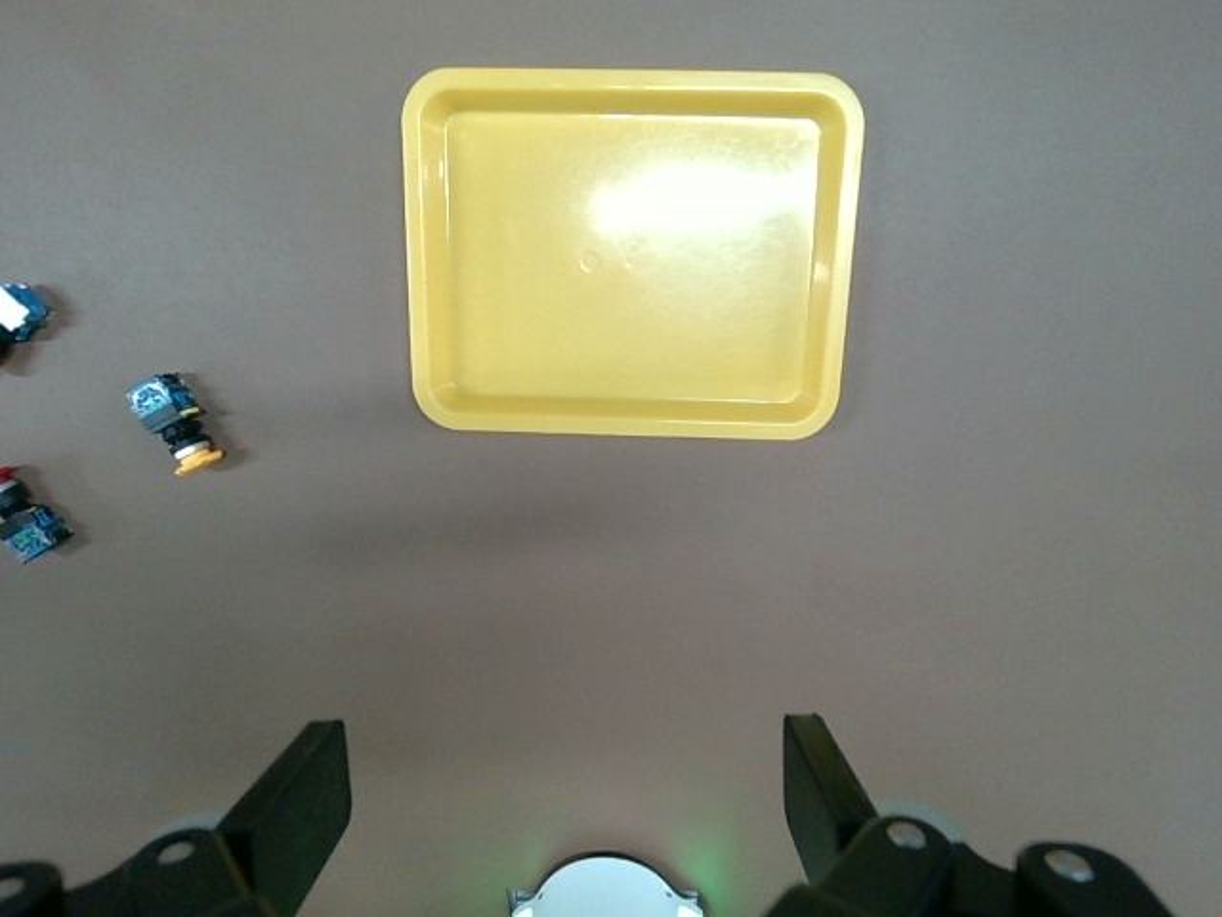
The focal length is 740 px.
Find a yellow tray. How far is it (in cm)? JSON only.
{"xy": [631, 237], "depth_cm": 56.8}
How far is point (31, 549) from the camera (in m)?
0.63
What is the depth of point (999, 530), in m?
0.61
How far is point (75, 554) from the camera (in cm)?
65.9
